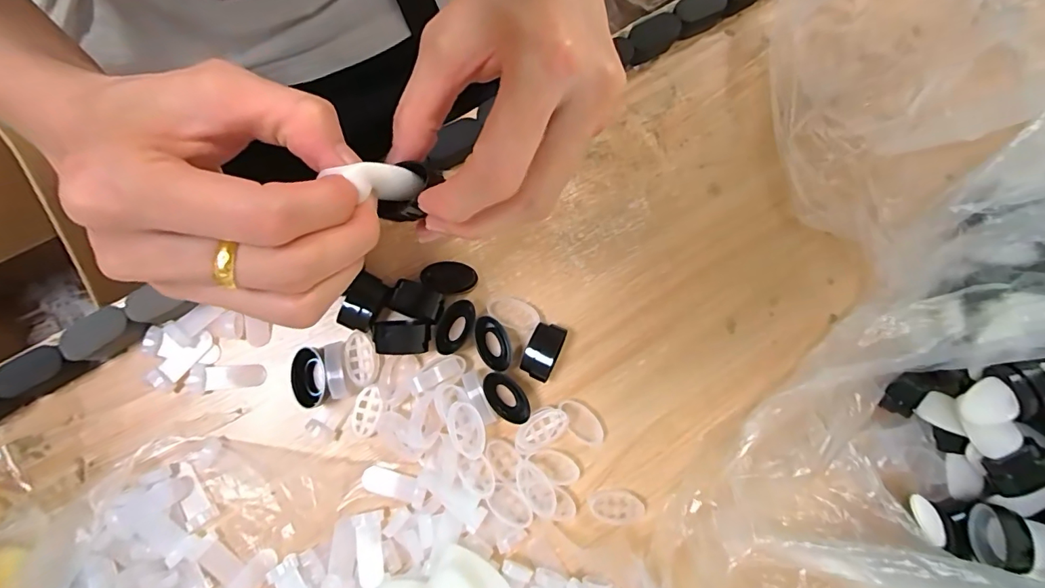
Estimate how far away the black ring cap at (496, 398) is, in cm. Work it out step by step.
Endpoints: (485, 376), (528, 419)
Physical size: about 3.7 cm
Apparent size = sqrt((528 - 485)^2 + (419 - 376)^2) = 61 px
Focal length: about 460 px
Distance from the camera = focal length * physical size / apparent size = 460 * 3.7 / 61 = 27.9 cm
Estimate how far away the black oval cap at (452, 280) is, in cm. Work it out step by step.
Endpoints: (419, 277), (478, 277)
Physical size: about 3.6 cm
Apparent size = 478 - 419 = 59 px
Distance from the camera = focal length * physical size / apparent size = 460 * 3.6 / 59 = 28.1 cm
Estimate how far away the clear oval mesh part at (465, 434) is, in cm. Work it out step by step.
Endpoints: (457, 401), (476, 459)
Physical size: about 3.5 cm
Apparent size = sqrt((476 - 457)^2 + (459 - 401)^2) = 61 px
Distance from the camera = focal length * physical size / apparent size = 460 * 3.5 / 61 = 26.4 cm
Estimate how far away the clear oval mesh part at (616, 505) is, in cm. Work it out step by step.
Endpoints: (588, 507), (645, 507)
Physical size: about 3.5 cm
Apparent size = 645 - 588 = 57 px
Distance from the camera = focal length * physical size / apparent size = 460 * 3.5 / 57 = 28.2 cm
